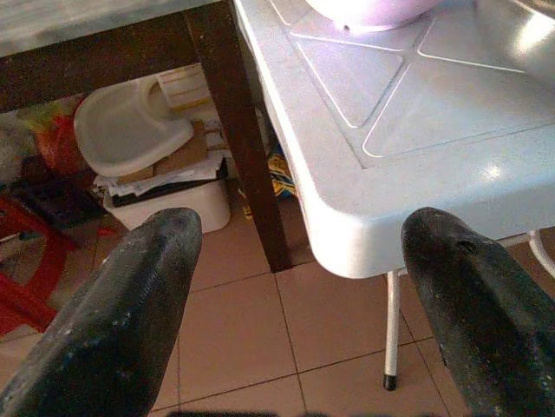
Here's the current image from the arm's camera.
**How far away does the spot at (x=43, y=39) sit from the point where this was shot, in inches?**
16.0 in from the camera.

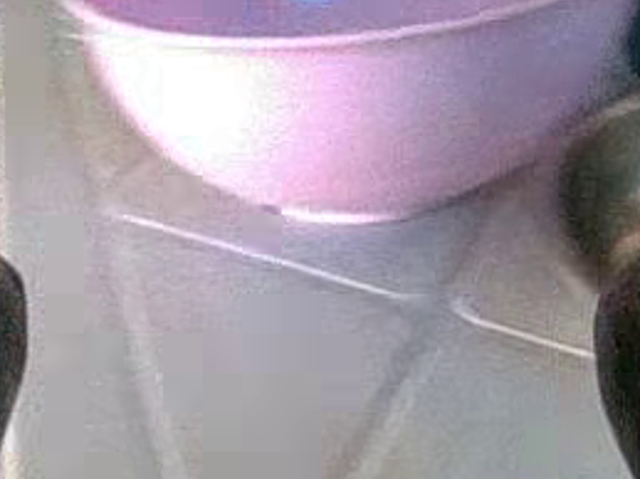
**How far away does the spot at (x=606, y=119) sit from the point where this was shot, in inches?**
8.8 in from the camera.

